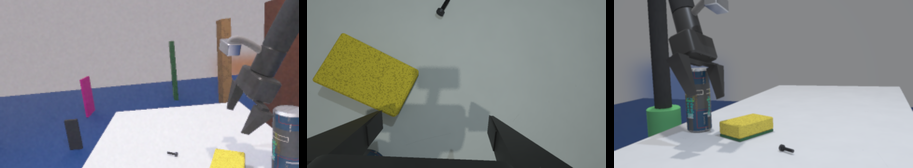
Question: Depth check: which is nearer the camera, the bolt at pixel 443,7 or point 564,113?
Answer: the bolt at pixel 443,7

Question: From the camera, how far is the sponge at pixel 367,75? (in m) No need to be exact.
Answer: 0.19 m

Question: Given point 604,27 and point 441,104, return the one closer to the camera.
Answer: point 441,104

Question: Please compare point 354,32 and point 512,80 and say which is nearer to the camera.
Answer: point 354,32

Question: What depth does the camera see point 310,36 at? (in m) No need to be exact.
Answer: 0.21 m

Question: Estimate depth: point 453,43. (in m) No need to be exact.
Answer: 0.25 m

